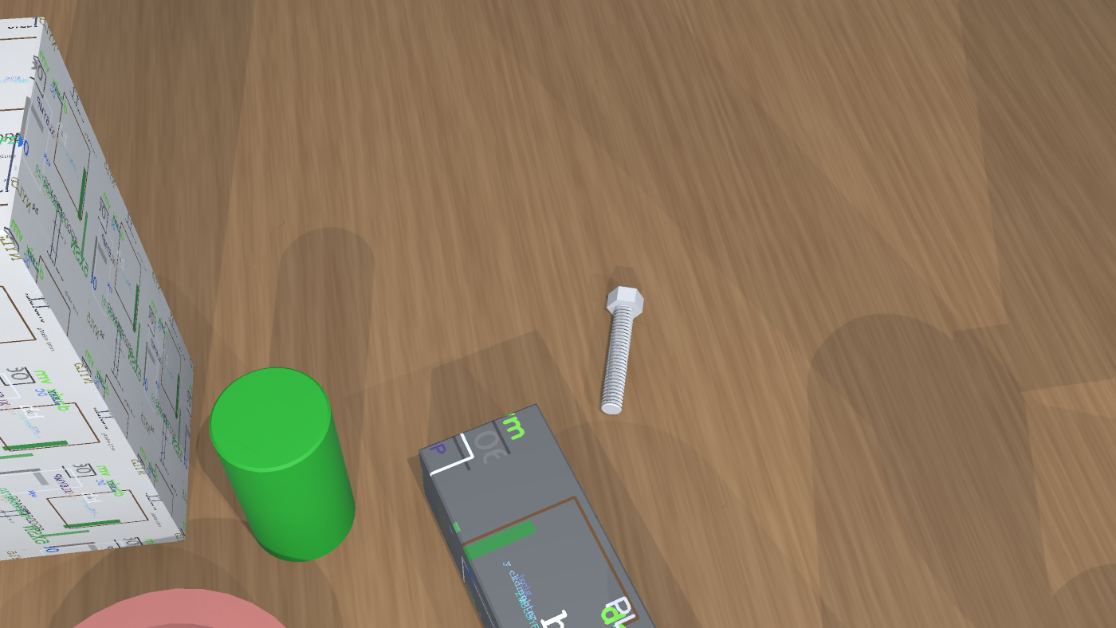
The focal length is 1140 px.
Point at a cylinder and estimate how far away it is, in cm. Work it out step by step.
Position in the image: (284, 462)
Edge pixels: (233, 487), (339, 440)
Size in pixels = √((339 − 233)² + (487 − 440)²) = 116 px
Actual size ≈ 3.5 cm
Depth = focal length × actual size / size in pixels = 1140 × 3.5 / 116 = 34.4 cm
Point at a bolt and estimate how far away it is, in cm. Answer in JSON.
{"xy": [619, 344], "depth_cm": 44.5}
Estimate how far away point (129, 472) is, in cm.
35.6
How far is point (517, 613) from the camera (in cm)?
35.6
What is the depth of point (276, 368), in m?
0.36
